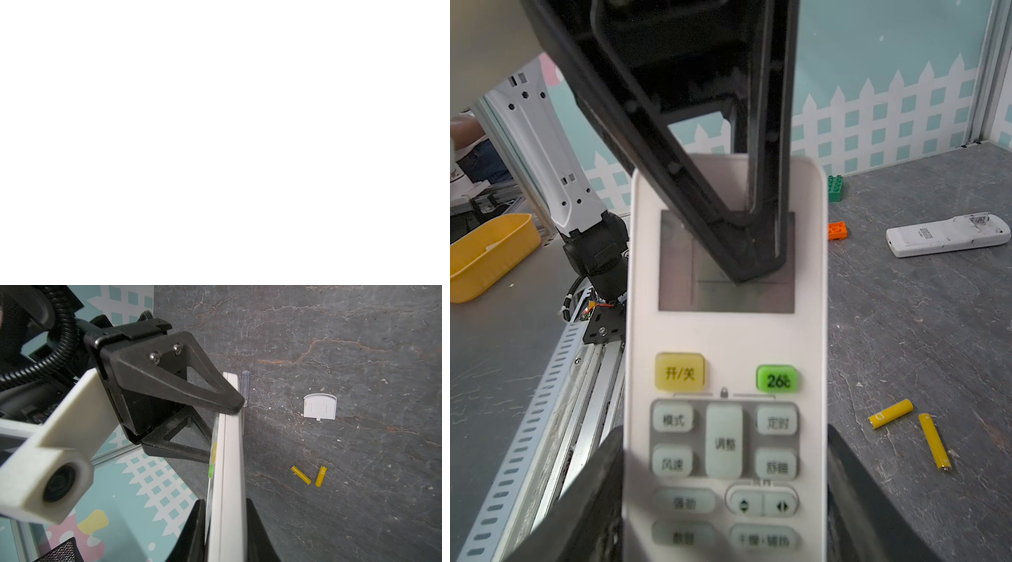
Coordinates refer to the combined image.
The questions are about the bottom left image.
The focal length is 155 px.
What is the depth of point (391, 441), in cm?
23.0
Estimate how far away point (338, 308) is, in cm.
22.8
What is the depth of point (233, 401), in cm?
10.2
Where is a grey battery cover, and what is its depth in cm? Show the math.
Pixel: (319, 406)
Endpoints: (319, 420), (320, 393)
Apparent size = sqrt((320 - 319)^2 + (420 - 393)^2) = 27 px
True size ≈ 4.7 cm
Depth = focal length * true size / apparent size = 155 * 4.7 / 27 = 27.0 cm
